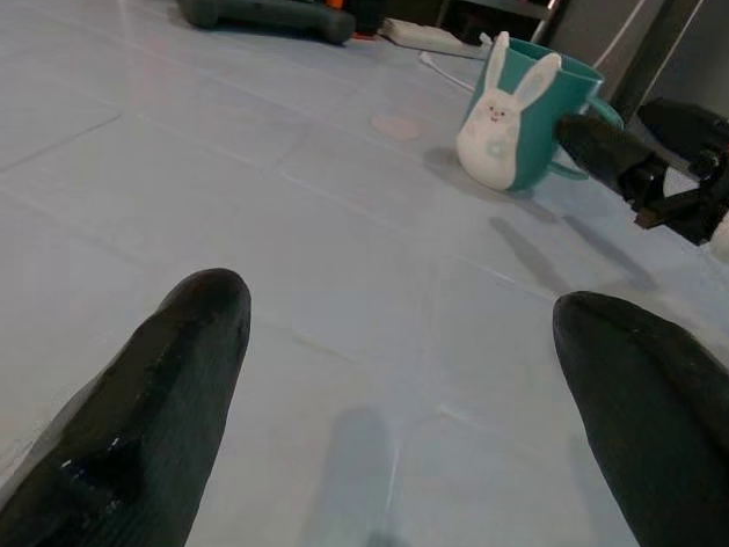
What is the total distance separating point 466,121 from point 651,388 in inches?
12.46

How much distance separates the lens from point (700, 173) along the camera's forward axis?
0.237 metres

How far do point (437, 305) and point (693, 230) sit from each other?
13.9cm

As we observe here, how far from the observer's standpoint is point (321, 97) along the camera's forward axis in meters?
0.418

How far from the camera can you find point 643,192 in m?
0.239

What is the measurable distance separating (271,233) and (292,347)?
7.6 centimetres

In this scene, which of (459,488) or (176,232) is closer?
(459,488)

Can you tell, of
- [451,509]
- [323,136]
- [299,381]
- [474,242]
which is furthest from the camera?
[323,136]

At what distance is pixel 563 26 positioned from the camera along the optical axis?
0.924 metres

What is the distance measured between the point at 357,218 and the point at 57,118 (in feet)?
0.622

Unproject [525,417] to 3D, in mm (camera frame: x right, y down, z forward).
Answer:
(65, 58, 187)

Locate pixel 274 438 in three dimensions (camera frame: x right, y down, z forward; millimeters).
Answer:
(-29, 54, 154)

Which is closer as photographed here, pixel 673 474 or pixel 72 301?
pixel 673 474

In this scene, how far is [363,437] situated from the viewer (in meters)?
0.162

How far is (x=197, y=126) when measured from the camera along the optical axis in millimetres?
314

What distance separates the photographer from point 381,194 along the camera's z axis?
0.304m

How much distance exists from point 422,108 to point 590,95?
0.635ft

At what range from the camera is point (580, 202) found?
377 mm

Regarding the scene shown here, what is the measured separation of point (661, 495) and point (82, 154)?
290mm

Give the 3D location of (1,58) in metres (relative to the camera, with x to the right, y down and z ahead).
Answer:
(-0.250, -0.148, 0.325)

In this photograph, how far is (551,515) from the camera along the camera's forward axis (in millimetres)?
157

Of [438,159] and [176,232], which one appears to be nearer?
[176,232]

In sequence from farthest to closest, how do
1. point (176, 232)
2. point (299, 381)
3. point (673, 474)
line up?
1. point (176, 232)
2. point (299, 381)
3. point (673, 474)
